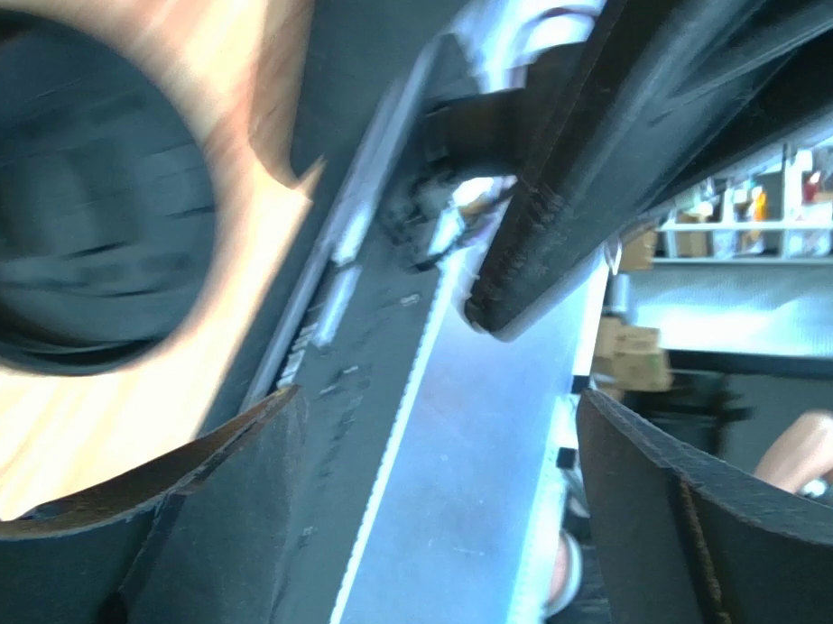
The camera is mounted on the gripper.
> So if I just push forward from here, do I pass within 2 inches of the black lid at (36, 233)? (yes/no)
no
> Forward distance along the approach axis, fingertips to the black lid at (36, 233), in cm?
1.8
